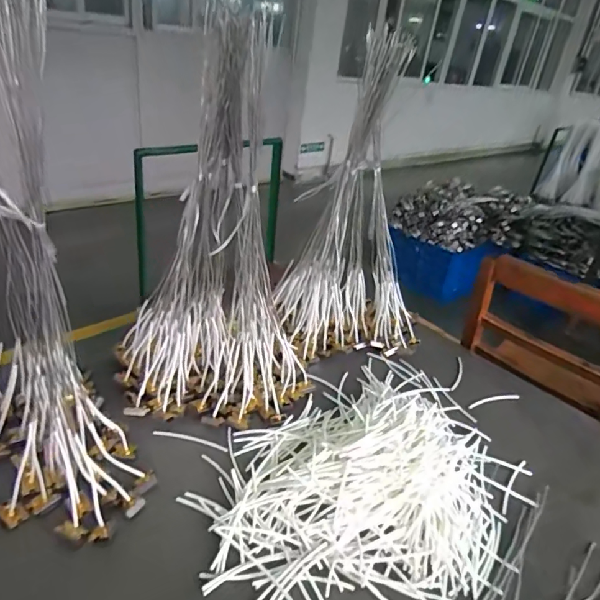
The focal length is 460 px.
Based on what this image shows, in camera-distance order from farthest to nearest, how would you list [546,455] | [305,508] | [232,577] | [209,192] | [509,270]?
[509,270] > [546,455] > [209,192] > [305,508] > [232,577]

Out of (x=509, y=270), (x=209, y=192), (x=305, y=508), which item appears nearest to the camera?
(x=305, y=508)

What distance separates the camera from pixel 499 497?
0.707 m

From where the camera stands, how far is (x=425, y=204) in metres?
2.700

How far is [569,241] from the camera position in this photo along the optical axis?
8.203 ft

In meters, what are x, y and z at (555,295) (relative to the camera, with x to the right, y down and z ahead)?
(0.514, -0.010, 0.919)

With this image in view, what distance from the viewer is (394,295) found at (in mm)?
1013

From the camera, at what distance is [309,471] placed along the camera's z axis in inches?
26.55

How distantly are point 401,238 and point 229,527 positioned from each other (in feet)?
7.668

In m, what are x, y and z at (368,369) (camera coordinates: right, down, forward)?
(0.140, 0.142, 0.945)

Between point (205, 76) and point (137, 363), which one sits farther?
point (137, 363)

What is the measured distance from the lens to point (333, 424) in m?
0.791

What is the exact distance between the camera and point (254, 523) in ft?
2.030

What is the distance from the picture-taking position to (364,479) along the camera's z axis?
66.7 centimetres

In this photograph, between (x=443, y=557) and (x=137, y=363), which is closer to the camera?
(x=443, y=557)

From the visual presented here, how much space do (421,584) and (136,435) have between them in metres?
0.462

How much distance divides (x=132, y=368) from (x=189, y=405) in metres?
0.130

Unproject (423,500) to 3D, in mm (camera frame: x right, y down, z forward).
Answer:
(177, 287, 658)

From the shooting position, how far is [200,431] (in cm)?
75.6

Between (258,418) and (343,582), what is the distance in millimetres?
288

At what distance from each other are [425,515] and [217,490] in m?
0.298

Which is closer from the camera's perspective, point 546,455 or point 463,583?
point 463,583

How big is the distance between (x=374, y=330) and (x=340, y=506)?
46.7cm
